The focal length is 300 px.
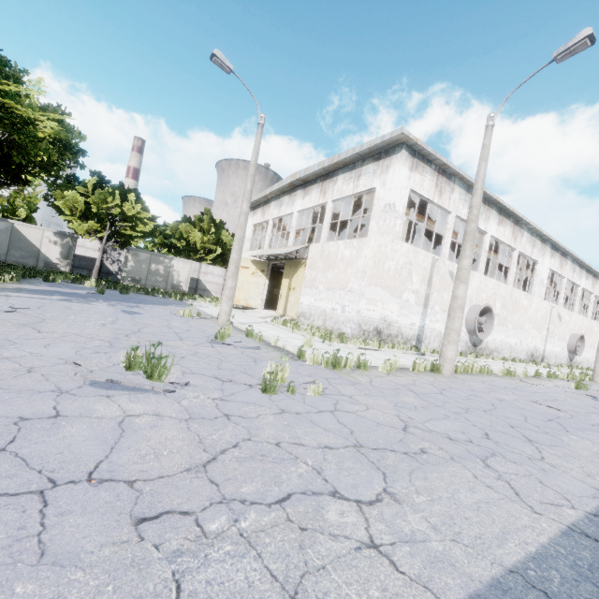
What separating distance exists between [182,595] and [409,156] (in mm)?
16568

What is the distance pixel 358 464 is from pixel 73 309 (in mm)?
9857

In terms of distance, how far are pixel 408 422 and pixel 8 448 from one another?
451 cm

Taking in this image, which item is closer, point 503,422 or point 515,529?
point 515,529

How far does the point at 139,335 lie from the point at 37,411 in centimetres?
453

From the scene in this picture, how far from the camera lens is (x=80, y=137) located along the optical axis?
12930mm

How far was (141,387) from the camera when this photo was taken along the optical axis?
3725mm

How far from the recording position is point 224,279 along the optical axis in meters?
33.6

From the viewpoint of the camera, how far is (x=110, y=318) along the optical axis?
8.78 meters

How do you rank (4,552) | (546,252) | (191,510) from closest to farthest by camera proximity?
1. (4,552)
2. (191,510)
3. (546,252)

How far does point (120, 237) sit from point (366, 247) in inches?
764

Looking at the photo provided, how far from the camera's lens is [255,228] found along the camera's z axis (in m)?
30.0

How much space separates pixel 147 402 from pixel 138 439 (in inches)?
34.1

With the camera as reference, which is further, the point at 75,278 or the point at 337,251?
the point at 75,278

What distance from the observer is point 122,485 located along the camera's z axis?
6.82 ft

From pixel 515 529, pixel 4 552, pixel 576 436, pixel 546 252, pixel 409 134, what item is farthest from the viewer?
pixel 546 252

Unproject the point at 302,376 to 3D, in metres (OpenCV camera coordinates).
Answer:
(0.06, 1.52, 5.91)

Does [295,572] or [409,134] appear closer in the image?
[295,572]

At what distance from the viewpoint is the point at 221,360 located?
6.19m

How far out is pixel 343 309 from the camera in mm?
15805

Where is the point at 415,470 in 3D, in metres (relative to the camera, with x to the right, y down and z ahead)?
(1.19, 1.76, 3.08)

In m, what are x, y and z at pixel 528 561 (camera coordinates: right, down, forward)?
(1.59, 1.82, 2.08)

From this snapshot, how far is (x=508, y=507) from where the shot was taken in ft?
8.89
